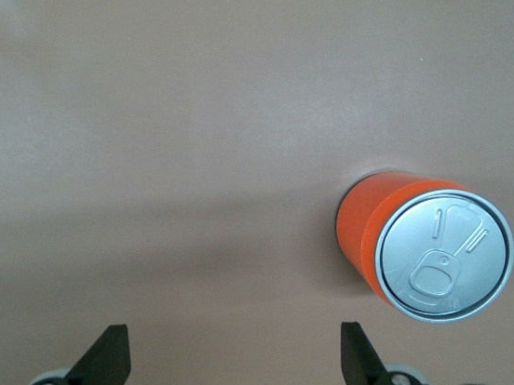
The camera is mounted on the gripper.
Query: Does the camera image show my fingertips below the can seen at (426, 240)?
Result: yes
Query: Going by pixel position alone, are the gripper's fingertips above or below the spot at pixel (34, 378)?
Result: above
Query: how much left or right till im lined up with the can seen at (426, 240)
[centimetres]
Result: right by 21.2 centimetres
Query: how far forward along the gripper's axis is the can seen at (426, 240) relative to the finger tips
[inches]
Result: approximately 10.3 inches
